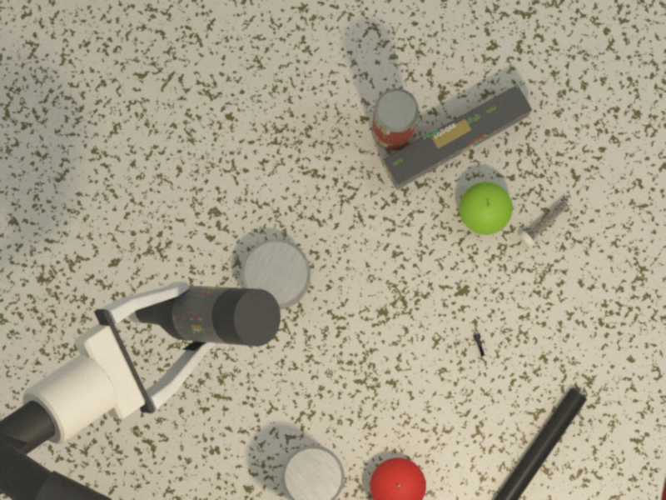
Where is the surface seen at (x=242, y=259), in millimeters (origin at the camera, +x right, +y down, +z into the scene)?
(-113, 12, 2366)

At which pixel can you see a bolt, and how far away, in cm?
(543, 224), 235.8 cm

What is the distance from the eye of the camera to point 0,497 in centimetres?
232.9

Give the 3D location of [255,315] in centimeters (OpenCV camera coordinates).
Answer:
(-8.0, 6.8, 196.8)

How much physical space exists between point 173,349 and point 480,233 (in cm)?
40.6

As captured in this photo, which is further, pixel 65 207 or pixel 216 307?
pixel 65 207

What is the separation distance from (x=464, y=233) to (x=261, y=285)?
26.3cm

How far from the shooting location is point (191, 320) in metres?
2.01

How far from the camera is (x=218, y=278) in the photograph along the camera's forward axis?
2363 millimetres

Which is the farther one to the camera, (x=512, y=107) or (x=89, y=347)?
(x=512, y=107)

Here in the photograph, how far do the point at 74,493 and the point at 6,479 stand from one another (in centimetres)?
9.7

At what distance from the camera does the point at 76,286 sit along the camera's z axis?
2361 mm

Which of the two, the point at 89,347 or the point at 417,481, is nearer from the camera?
the point at 89,347

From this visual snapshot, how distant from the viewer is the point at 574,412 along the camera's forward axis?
232.2 cm

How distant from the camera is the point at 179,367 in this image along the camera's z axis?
2.04 meters

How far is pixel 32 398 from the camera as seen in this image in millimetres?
1937

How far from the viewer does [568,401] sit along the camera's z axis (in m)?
2.32

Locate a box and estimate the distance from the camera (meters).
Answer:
[456,137], 2.343 meters

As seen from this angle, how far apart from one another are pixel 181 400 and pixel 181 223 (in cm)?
22.0
